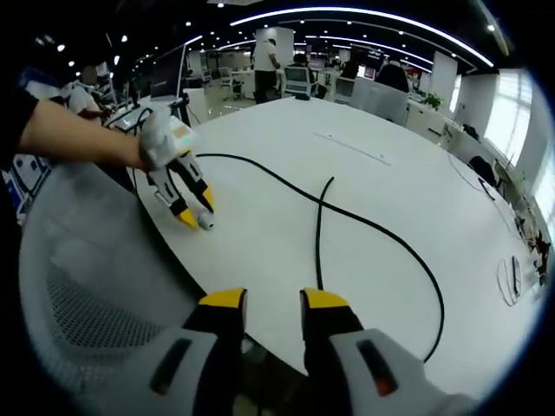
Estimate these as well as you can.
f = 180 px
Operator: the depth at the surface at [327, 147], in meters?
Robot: Depth: 0.537 m.
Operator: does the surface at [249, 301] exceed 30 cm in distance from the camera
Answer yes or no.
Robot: no
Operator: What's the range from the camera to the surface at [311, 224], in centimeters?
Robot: Looks like 33.1 cm.
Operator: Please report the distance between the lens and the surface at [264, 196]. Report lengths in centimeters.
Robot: That's 38.2 cm.
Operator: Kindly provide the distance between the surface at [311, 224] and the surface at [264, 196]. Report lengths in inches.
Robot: Somewhere around 4.6 in.
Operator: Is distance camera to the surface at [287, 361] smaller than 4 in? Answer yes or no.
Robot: no
